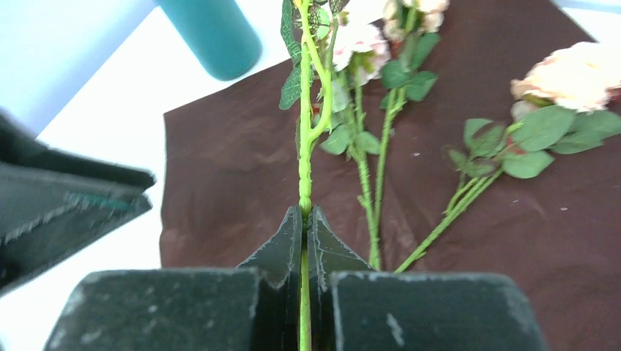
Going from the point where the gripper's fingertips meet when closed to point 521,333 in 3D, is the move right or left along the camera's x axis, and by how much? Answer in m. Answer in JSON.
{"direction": "right", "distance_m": 0.022}

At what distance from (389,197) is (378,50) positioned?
0.176 meters

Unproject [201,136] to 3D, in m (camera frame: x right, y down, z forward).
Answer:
(-0.152, -0.057, 0.446)

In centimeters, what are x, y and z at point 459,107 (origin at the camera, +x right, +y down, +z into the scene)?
(16.8, -7.8, 35.1)

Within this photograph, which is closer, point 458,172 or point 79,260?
point 458,172

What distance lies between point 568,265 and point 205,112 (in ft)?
1.484

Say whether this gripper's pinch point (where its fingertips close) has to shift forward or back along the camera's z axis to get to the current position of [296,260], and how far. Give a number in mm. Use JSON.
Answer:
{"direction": "back", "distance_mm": 64}

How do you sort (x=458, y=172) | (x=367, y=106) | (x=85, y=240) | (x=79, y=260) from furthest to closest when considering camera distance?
(x=79, y=260), (x=367, y=106), (x=458, y=172), (x=85, y=240)

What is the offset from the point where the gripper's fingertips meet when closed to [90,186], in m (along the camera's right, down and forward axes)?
(-0.121, -0.011, 0.027)

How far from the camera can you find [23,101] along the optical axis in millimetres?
565

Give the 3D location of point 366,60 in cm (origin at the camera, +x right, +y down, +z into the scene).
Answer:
(7.0, -14.1, 38.3)

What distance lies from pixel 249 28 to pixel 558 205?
1.355 ft

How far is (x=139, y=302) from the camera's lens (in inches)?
1.25

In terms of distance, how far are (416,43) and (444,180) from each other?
0.163 meters

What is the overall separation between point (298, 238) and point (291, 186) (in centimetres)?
26.8

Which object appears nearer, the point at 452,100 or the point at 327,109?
the point at 327,109

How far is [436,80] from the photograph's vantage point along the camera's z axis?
1.226ft

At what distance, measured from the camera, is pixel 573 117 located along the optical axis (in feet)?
0.880

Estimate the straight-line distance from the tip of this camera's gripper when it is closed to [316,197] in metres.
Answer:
0.206

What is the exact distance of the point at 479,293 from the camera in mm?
32

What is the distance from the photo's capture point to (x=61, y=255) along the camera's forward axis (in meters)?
0.172

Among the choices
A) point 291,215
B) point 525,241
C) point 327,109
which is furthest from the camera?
point 525,241

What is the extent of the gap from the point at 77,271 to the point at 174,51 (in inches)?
14.94

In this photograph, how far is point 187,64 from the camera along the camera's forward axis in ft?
1.730

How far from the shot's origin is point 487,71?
0.359 metres

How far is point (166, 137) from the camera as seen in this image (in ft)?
1.525

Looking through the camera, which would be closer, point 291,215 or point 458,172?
point 291,215
